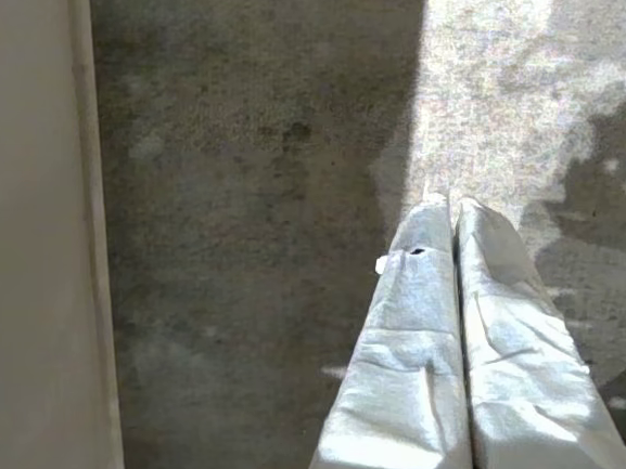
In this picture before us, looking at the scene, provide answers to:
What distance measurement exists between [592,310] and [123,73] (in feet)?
1.09

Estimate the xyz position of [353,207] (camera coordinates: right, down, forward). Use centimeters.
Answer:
(2.7, -1.7, 44.7)

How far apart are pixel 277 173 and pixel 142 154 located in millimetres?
85

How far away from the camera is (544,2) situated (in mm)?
386

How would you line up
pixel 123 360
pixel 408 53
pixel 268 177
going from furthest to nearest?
pixel 123 360 > pixel 268 177 > pixel 408 53

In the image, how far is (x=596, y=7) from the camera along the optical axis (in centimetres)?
38.2

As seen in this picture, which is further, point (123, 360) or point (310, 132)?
point (123, 360)

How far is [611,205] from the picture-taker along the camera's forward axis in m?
0.42

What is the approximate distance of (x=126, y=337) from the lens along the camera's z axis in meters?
0.51

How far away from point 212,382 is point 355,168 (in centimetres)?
19.2

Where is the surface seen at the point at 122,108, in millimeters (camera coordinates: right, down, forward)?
(-115, -76, 446)

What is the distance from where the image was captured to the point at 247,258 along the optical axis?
47.1cm

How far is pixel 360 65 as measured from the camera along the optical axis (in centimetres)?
41.5

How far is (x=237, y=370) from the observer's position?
50.6 cm

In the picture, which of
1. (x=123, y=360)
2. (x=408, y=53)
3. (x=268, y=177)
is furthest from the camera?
(x=123, y=360)

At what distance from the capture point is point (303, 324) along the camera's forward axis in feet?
1.59

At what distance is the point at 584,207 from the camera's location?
423mm

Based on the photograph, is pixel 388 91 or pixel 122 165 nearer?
pixel 388 91

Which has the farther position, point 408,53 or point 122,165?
point 122,165

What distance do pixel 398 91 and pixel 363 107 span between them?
0.075 ft

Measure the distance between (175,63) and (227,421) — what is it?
0.26 m

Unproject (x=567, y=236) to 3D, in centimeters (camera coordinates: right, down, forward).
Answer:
(16.2, 0.1, 43.2)
